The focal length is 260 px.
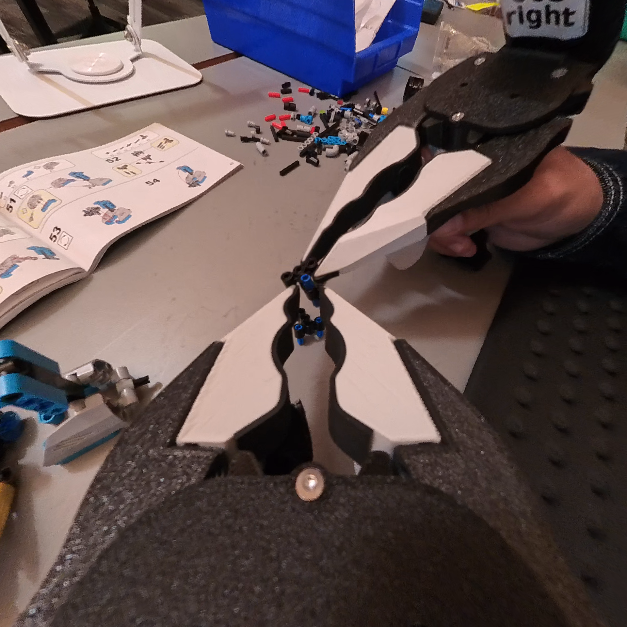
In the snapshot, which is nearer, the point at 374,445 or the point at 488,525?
the point at 488,525

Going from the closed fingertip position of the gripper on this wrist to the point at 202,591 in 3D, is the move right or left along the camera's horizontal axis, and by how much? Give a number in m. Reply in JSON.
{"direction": "left", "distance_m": 0.016}

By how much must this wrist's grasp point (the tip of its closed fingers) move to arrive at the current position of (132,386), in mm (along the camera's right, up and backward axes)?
(-105, -57, 0)

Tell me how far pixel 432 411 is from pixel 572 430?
0.161 metres

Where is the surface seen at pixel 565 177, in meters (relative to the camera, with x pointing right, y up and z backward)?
(0.150, 0.081, -0.157)

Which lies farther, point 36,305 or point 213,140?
point 213,140

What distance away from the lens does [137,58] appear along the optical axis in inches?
14.87

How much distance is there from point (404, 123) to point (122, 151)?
11.20 inches

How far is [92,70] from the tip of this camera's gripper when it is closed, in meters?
0.445

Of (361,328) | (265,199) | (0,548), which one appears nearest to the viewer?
(361,328)

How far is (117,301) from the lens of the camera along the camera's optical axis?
193mm

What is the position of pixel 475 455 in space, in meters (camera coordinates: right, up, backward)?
(0.037, -0.032, -0.060)

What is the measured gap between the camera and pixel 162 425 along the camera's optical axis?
0.217 ft

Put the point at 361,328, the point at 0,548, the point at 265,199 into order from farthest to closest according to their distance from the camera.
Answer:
the point at 265,199 > the point at 0,548 > the point at 361,328

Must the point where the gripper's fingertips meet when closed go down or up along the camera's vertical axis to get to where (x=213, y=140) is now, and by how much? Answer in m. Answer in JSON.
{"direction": "up", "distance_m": 0.186}

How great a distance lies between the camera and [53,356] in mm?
169

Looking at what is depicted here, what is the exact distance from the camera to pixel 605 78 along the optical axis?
576 mm

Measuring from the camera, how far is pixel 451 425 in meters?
0.067

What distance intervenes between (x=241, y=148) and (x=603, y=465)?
0.405m

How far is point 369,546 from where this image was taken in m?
0.044

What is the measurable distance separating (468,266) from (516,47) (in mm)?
151

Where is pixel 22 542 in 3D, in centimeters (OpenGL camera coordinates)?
(-13.9, -11.0, -12.6)

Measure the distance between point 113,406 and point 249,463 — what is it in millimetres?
125

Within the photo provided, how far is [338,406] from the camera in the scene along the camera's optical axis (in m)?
0.072

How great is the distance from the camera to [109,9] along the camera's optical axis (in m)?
1.959

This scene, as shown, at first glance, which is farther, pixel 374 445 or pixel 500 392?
pixel 500 392

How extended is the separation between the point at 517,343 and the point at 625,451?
0.259 ft
